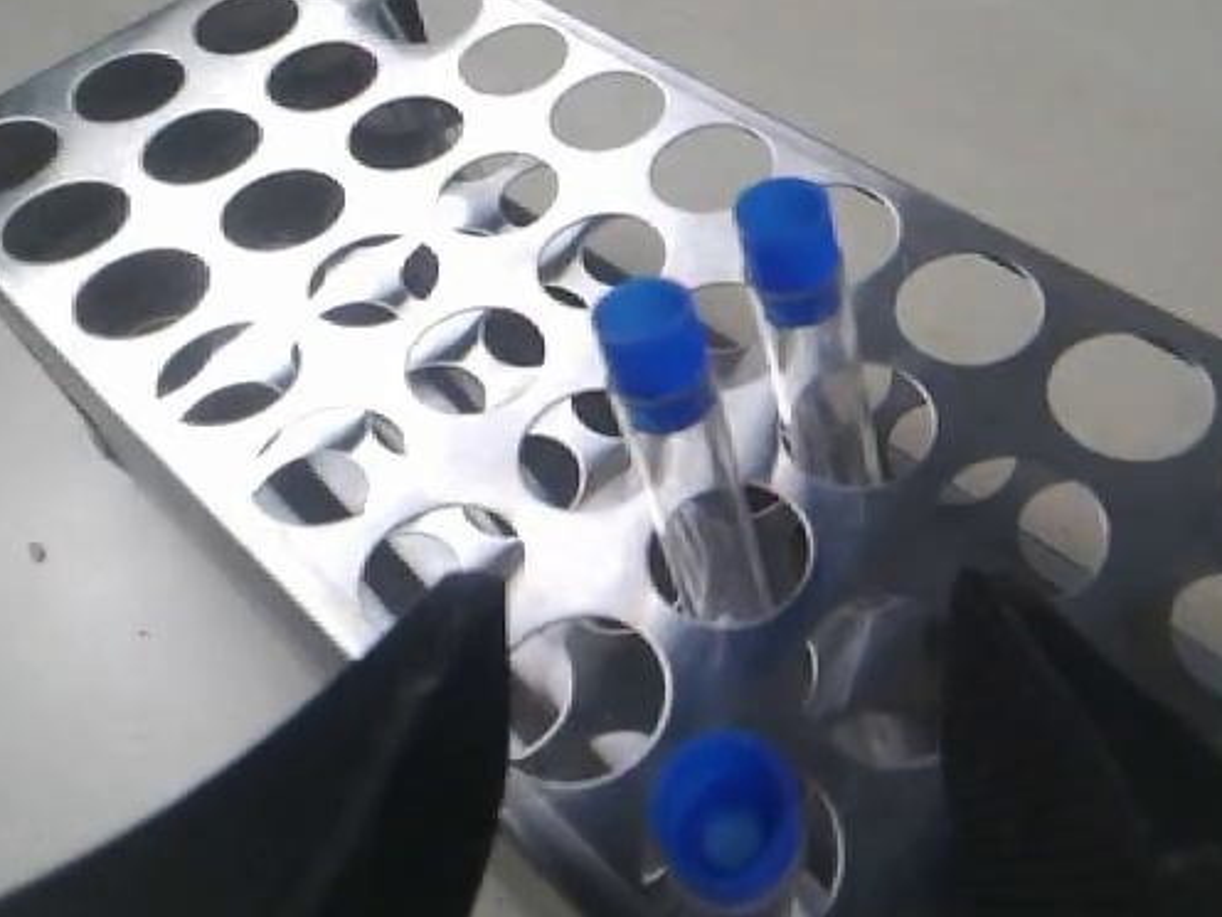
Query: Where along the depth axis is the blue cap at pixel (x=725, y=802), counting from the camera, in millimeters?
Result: 128
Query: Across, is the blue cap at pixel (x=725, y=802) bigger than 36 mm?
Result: No.
